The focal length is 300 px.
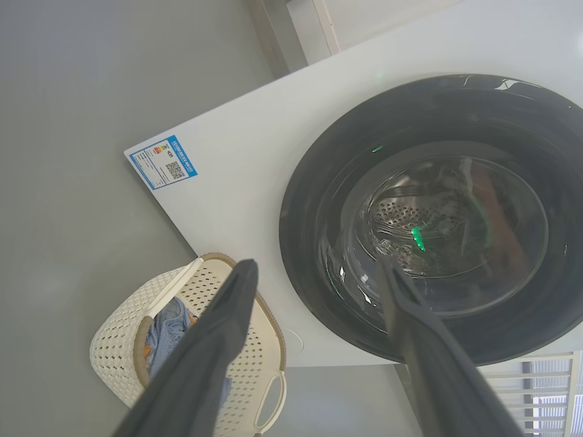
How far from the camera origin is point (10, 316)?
1.182ft

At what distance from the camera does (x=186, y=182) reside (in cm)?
50.0

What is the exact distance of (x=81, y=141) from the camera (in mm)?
471

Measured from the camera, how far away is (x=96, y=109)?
0.50 m

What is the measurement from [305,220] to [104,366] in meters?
0.31

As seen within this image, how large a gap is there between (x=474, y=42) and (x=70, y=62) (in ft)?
1.85

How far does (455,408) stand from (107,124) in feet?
1.95

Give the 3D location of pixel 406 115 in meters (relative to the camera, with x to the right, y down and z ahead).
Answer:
(0.130, -0.117, 0.330)

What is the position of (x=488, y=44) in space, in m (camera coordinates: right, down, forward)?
(0.209, -0.186, 0.293)

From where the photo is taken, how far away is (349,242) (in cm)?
48.9

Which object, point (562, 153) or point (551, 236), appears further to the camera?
point (551, 236)

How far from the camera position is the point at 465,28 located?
29.3 centimetres

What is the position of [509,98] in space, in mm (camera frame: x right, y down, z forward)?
(229, -127, 291)

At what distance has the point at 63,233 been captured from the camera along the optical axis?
1.402 ft

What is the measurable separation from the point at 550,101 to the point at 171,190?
1.751 ft

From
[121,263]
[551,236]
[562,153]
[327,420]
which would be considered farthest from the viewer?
[327,420]

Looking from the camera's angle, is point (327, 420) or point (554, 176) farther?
point (327, 420)

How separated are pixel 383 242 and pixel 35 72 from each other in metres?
0.58

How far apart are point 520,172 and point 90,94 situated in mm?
642

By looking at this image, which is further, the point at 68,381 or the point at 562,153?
the point at 68,381

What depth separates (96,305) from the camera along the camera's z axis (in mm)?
445

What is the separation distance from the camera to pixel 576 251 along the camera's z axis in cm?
36.4

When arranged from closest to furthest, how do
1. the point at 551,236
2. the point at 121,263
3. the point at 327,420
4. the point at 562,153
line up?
the point at 562,153 < the point at 551,236 < the point at 121,263 < the point at 327,420
